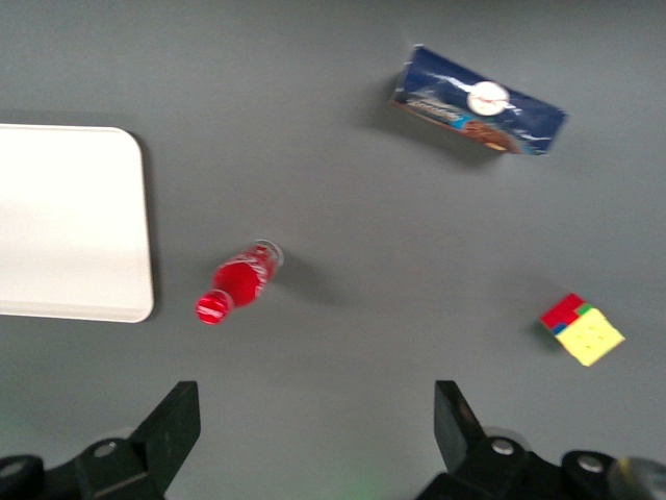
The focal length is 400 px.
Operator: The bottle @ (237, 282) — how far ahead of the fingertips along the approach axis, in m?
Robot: Approximately 0.258 m
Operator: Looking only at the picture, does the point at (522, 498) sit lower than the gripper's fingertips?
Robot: Yes
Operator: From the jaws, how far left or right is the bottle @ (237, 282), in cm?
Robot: Left by 9.5 cm
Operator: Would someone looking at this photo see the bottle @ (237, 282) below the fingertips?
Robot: No
